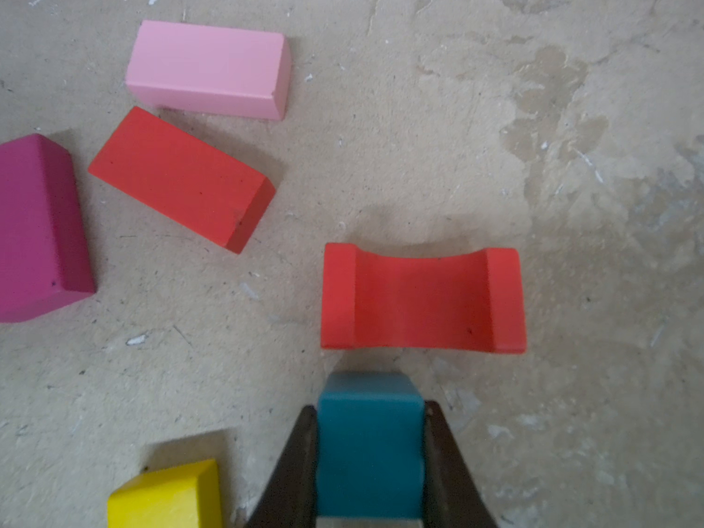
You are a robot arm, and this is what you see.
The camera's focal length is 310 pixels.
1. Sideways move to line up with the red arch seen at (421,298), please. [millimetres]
Right: 21 millimeters.
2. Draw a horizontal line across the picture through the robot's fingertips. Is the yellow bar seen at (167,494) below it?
Yes.
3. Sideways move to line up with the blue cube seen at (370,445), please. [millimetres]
Right: 3 millimeters.
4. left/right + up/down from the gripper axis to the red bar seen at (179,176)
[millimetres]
Left: 65 millimeters, up: 57 millimeters.
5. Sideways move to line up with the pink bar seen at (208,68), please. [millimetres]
Left: 59 millimeters.
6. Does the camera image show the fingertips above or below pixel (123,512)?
Above.
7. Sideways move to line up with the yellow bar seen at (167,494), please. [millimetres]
Left: 58 millimeters.
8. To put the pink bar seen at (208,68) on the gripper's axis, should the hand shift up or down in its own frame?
Up.
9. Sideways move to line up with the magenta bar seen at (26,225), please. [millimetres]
Left: 117 millimeters.
